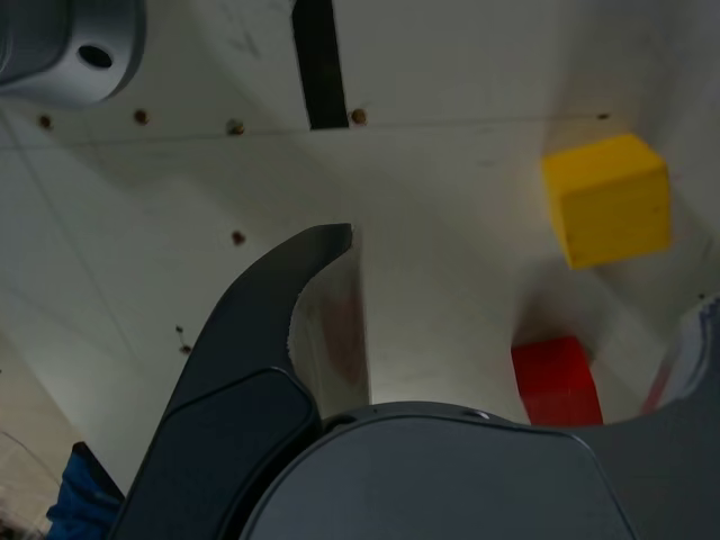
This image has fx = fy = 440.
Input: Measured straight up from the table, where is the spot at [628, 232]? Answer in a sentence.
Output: It's 0.039 m up.
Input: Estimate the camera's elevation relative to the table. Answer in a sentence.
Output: It's 0.217 m up.
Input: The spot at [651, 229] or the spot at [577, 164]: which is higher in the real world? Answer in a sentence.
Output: It's the spot at [651, 229].
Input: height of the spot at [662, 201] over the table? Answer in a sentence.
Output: It's 0.039 m up.
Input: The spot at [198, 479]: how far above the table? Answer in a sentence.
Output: It's 0.188 m up.
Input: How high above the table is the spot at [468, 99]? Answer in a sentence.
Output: Its height is 0.000 m.
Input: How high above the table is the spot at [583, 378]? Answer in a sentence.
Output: Its height is 0.027 m.
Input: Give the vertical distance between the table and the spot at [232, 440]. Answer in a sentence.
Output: It's 0.182 m up.
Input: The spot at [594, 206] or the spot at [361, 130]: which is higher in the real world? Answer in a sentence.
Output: It's the spot at [594, 206].
